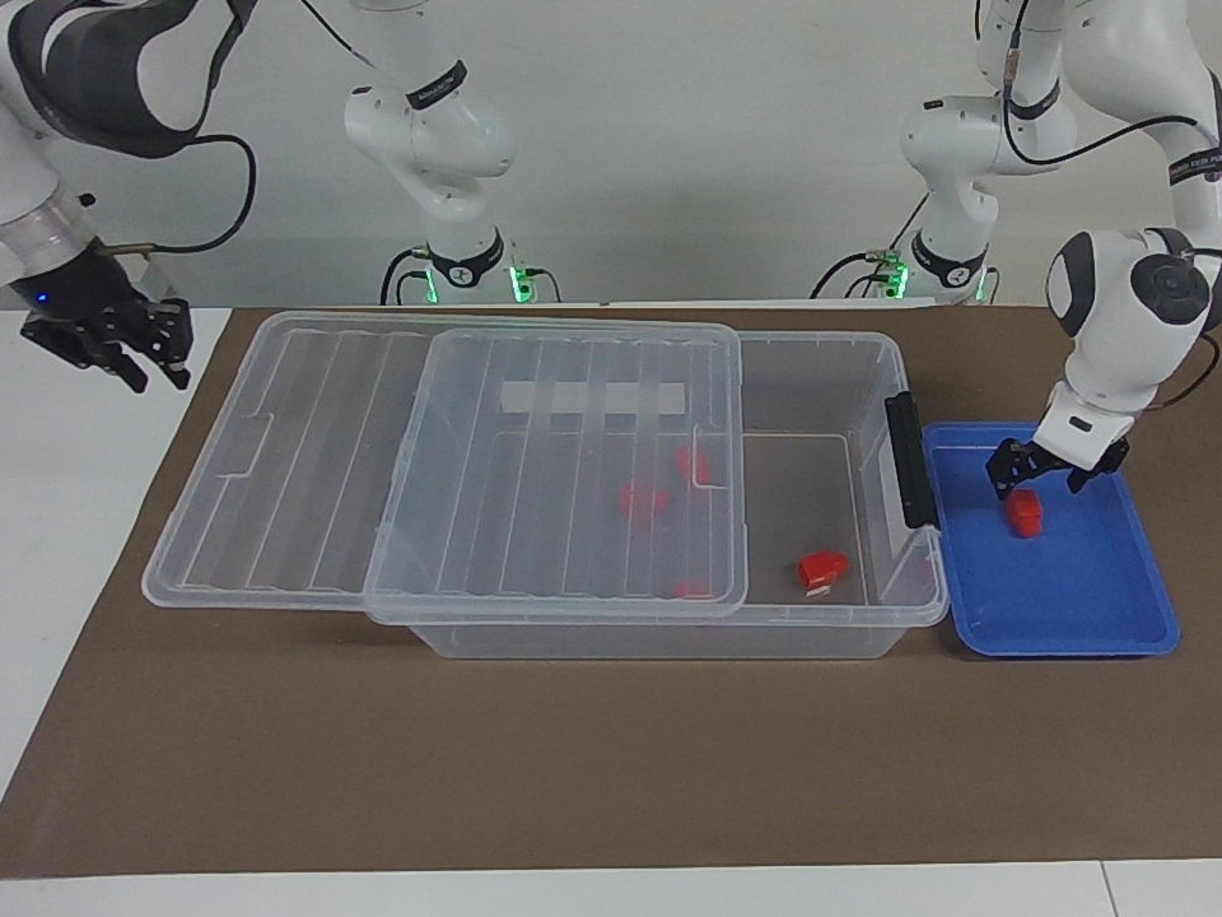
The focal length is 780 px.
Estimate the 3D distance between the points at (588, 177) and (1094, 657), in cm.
141.1
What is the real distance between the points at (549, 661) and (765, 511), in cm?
33.2
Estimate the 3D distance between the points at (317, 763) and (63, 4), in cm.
149.1
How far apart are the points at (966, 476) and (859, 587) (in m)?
0.231
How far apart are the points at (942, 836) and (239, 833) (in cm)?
71.6
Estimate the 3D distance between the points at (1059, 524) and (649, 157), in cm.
118.5
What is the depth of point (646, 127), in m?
1.666
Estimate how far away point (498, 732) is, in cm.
85.9
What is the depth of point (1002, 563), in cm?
98.5
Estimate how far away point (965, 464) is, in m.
1.073
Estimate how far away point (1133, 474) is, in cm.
106.7
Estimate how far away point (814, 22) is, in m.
1.499
